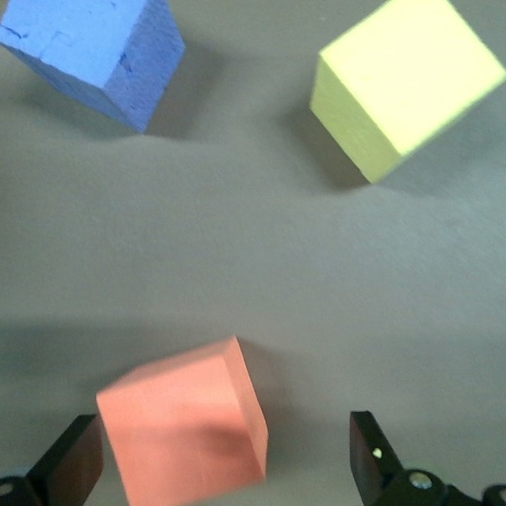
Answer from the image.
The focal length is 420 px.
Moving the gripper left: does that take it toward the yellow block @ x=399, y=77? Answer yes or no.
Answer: no
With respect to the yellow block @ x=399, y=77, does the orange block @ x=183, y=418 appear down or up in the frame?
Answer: down
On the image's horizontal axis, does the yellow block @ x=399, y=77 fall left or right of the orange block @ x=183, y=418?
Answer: right
